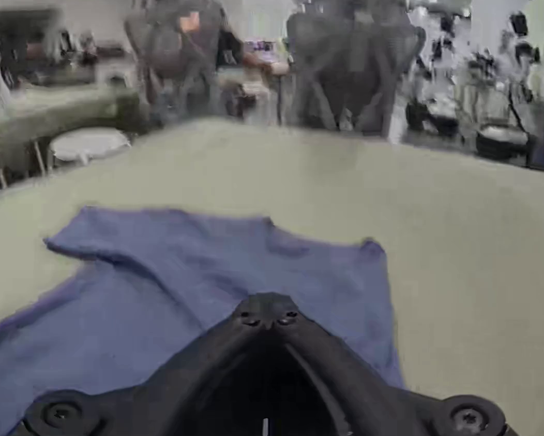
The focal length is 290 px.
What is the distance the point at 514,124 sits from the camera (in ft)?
7.802

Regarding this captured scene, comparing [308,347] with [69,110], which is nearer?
[308,347]

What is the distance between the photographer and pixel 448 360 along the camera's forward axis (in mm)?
262

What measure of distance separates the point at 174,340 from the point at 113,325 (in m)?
0.072

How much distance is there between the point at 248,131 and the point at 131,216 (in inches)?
26.19

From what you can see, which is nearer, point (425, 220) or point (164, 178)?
point (425, 220)

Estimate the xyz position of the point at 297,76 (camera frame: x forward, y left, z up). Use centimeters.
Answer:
(105.5, -10.1, 54.7)

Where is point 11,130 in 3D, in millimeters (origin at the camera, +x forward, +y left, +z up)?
(985, 1236, 355)

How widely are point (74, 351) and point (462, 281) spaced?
49.3cm

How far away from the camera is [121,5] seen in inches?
199.45

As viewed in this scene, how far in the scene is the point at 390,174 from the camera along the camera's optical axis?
71.9 cm

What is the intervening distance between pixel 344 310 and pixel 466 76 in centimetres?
383.5

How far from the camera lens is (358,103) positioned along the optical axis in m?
1.061

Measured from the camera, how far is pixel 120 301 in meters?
0.318

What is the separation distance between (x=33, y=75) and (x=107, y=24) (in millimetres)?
3965

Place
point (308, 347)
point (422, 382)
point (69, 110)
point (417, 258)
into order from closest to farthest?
point (308, 347)
point (422, 382)
point (417, 258)
point (69, 110)

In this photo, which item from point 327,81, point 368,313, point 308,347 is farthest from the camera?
point 327,81

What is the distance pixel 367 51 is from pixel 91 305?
3.445 ft

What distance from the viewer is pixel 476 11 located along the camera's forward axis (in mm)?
3619

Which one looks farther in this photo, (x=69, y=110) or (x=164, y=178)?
(x=69, y=110)

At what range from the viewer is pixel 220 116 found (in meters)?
1.580

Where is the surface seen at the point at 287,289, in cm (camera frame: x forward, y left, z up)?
(36.0, -1.9, -8.9)

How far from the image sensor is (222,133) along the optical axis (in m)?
1.004
